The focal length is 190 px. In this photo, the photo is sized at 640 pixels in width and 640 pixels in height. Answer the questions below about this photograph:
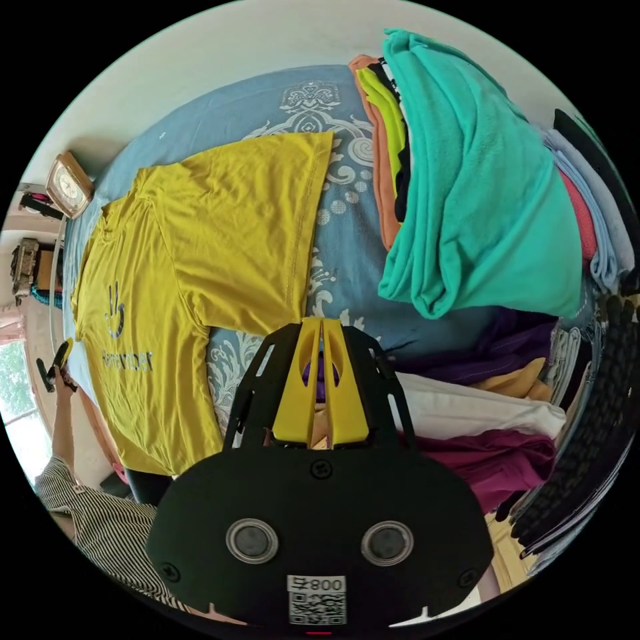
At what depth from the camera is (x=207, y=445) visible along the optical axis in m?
0.273

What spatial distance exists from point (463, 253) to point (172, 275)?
377mm

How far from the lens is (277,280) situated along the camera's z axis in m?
0.227

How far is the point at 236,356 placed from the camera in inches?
9.72

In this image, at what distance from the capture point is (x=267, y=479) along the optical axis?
1.62 inches

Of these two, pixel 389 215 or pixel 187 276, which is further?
pixel 187 276

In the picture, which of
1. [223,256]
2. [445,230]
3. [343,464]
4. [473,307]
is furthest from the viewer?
[223,256]

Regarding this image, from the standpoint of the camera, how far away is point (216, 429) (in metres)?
0.262

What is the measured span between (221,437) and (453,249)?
40.2 centimetres

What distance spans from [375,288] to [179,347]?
1.013ft

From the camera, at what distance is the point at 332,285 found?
22.2 centimetres

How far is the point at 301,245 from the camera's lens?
0.218 metres

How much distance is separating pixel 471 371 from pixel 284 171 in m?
0.352

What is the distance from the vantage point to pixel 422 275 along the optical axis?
116 mm

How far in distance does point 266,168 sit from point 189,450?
0.528 m

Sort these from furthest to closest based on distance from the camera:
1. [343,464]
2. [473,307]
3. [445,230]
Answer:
[473,307] → [445,230] → [343,464]

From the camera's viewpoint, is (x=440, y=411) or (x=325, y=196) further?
(x=325, y=196)

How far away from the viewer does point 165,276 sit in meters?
0.246

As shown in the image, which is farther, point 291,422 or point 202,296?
point 202,296

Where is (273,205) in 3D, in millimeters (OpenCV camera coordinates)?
(-66, -163, 217)

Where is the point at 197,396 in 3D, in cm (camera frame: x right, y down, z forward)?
(-21.0, 11.7, 26.0)

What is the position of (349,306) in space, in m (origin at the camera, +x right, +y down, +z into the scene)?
(0.032, -0.024, 0.222)
